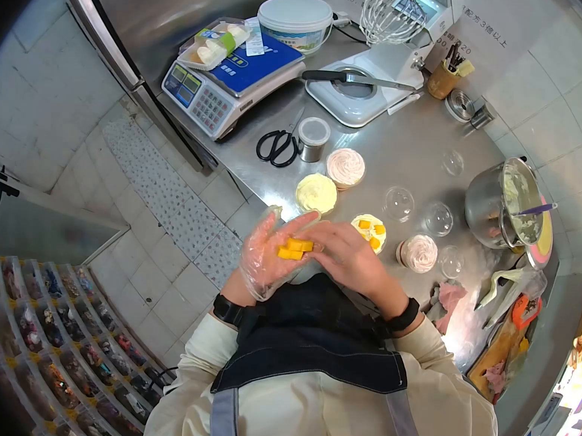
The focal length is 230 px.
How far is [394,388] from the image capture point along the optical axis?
16.7 centimetres

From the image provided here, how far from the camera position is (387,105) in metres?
0.567

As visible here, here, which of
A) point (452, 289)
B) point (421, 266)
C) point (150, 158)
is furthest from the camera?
point (150, 158)

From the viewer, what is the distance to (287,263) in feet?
1.204

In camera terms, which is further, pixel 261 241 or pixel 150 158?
pixel 150 158

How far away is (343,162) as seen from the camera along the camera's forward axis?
1.521ft

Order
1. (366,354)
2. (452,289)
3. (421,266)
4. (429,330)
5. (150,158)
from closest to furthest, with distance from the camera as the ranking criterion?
1. (366,354)
2. (429,330)
3. (421,266)
4. (452,289)
5. (150,158)

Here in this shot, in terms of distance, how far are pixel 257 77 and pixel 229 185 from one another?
950mm

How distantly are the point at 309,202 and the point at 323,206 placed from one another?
1.19 inches

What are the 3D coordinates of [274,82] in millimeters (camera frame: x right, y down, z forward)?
(-48, -343, 512)

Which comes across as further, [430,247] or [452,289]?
[452,289]

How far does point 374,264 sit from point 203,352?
30.1cm

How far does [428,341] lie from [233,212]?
3.956ft

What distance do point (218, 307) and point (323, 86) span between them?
1.938 ft

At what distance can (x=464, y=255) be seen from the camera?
0.521 meters

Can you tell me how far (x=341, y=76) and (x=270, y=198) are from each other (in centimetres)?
38.9

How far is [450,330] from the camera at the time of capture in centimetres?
48.8

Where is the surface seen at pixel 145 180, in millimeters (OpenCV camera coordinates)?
(-984, -250, 1308)

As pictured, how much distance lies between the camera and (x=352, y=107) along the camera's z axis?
1.865 feet

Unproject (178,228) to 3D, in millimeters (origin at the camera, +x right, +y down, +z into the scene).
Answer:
(-681, 64, 1278)

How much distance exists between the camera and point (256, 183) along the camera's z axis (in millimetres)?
554

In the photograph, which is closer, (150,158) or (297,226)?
(297,226)

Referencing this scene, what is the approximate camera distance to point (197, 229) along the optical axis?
4.197ft
